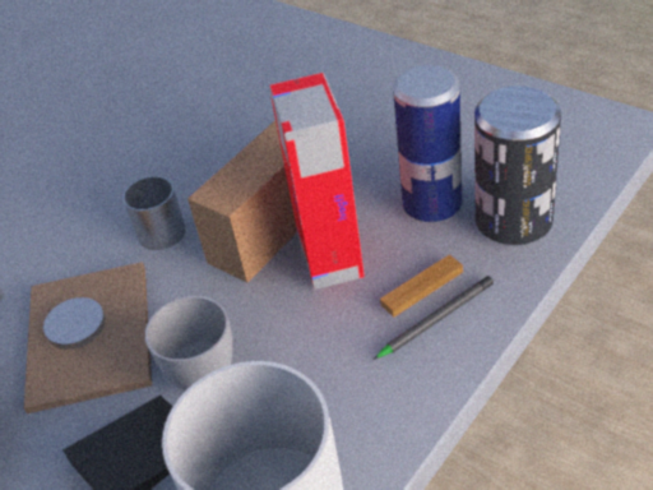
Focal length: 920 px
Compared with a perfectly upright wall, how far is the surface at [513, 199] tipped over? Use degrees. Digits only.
0
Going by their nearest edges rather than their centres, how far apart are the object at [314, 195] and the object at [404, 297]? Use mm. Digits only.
33
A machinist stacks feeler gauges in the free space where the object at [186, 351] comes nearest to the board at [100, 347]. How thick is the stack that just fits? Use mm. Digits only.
12
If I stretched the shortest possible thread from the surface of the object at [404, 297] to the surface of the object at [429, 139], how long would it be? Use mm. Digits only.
44
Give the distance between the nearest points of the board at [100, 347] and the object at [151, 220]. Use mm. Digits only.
21
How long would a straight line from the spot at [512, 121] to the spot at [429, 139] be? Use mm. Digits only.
70
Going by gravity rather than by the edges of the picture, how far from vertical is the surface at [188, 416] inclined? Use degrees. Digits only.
0
